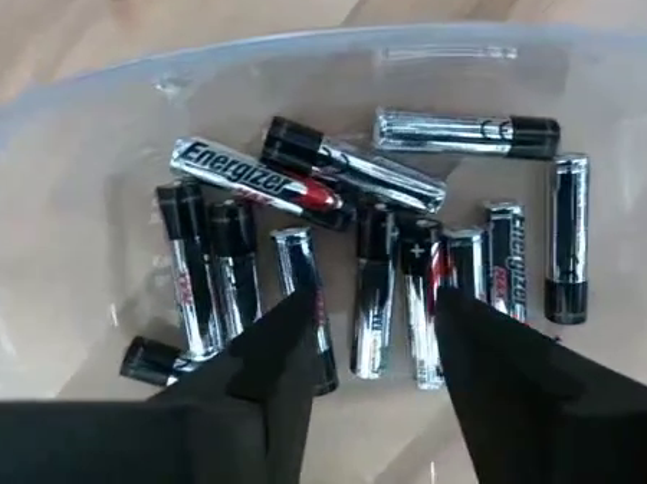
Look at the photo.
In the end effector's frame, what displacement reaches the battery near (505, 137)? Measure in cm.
right: 3.2; up: 3.8; forward: 2.2
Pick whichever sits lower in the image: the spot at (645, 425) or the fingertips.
the spot at (645, 425)
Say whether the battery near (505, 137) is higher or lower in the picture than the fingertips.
higher
